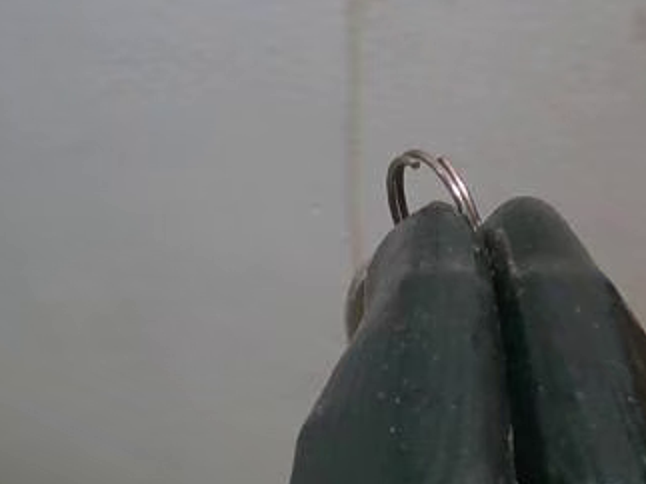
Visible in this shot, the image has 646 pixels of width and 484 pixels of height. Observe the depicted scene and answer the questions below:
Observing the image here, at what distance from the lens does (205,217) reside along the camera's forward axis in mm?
632

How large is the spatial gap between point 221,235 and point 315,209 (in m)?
0.084

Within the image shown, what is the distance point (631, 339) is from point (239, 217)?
0.562 m

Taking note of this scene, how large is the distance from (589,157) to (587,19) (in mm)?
91

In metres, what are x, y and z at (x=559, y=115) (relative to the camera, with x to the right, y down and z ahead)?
(0.152, -0.082, 0.506)

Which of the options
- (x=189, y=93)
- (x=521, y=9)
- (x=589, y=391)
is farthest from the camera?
(x=189, y=93)

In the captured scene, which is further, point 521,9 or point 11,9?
point 11,9

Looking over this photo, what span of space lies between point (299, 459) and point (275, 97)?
1.678 feet

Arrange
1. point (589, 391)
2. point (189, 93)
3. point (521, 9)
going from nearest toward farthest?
point (589, 391)
point (521, 9)
point (189, 93)

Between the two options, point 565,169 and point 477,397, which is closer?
point 477,397

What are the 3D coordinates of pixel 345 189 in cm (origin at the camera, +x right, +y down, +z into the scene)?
(1.6, -3.8, 58.1)

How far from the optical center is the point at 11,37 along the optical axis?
1.988 feet

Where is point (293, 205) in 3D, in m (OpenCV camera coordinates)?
(-0.021, -0.028, 0.602)

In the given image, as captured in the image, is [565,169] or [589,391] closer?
[589,391]

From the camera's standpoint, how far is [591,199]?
1.728 ft

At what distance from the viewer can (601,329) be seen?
6.8 cm

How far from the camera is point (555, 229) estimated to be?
0.085 meters

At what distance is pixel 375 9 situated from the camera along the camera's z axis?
0.509m

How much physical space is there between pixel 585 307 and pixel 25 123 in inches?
24.81

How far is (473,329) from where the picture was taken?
0.225 feet

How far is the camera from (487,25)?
492 millimetres

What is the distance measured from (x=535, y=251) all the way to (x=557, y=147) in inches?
18.15

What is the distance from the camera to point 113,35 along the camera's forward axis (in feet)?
1.899
